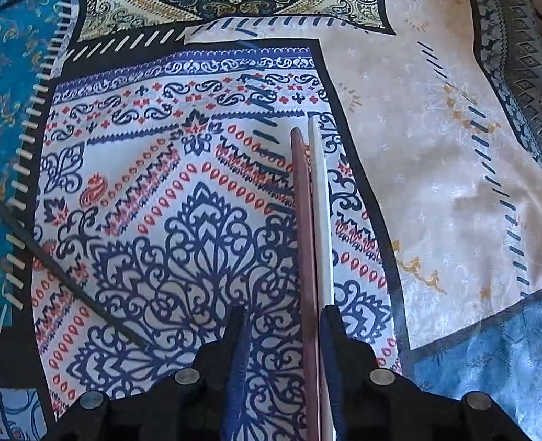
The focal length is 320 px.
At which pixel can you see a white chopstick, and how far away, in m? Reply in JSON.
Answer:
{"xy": [321, 212], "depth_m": 0.140}

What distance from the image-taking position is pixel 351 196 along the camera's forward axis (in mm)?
154

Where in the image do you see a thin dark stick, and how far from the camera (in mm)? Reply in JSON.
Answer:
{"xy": [25, 239], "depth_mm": 126}

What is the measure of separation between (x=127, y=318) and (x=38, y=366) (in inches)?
2.15

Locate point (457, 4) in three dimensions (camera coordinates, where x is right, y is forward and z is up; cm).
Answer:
(16.6, 20.8, 20.1)

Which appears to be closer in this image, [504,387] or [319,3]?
[504,387]

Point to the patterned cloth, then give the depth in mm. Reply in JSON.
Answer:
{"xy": [161, 191], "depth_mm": 142}

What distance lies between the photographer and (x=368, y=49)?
19.4 centimetres

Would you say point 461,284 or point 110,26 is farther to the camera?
point 110,26

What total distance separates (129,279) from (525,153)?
26.6 cm

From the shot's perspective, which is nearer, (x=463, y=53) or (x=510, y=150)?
(x=510, y=150)

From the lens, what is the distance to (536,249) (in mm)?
162

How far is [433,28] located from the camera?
8.69 inches

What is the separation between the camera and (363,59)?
0.622 ft

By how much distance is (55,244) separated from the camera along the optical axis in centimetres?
12.8

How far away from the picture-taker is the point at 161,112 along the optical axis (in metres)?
0.159

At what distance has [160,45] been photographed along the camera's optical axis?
0.175 meters

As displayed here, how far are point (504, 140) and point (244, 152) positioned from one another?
181mm

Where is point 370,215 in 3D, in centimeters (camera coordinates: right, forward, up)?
(4.8, 15.0, 0.3)

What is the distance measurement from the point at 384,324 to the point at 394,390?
0.230 ft
